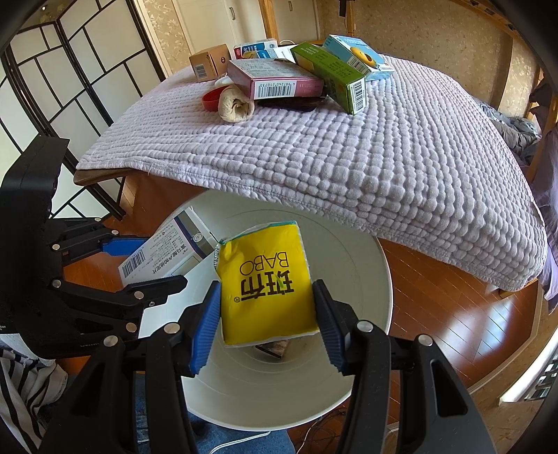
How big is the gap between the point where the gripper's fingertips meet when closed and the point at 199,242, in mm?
70

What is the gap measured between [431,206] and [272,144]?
0.419ft

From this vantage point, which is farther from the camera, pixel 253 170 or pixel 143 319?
pixel 143 319

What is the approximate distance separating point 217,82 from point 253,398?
0.393 meters

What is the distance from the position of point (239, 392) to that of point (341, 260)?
200mm

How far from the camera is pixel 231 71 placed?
0.179m

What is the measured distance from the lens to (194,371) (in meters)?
0.062

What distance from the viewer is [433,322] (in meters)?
0.680

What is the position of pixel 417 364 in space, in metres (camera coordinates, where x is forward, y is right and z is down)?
(0.051, 0.053, 0.045)

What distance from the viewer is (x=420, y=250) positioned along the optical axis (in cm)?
13.8

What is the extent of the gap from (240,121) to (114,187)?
5.486ft

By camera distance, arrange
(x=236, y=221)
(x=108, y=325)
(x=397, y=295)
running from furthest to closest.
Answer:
(x=397, y=295), (x=236, y=221), (x=108, y=325)

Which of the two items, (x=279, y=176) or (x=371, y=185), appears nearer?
(x=371, y=185)

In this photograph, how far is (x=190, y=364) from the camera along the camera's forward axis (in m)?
0.063

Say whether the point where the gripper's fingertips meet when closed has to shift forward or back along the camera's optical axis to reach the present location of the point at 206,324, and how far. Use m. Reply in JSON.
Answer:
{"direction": "back", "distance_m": 0.043}

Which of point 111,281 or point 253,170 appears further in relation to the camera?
point 111,281

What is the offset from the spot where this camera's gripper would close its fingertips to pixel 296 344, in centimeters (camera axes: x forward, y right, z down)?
(21.4, 5.0, 15.7)

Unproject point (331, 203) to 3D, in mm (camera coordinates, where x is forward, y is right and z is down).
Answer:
(150, 46, -23)

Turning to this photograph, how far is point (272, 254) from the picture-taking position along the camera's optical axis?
124 millimetres

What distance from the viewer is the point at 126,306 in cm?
10.9

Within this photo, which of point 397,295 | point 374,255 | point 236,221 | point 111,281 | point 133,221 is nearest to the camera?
point 374,255

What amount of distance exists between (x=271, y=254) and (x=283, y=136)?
0.328 feet

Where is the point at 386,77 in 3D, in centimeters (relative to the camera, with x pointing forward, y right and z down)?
(21.8, 17.7, -23.3)

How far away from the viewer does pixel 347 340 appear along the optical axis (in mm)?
70

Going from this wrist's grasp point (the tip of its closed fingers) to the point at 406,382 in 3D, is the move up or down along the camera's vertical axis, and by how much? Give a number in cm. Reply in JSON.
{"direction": "down", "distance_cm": 1.9}

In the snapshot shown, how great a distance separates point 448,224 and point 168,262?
0.212 meters

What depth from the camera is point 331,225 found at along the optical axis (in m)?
0.257
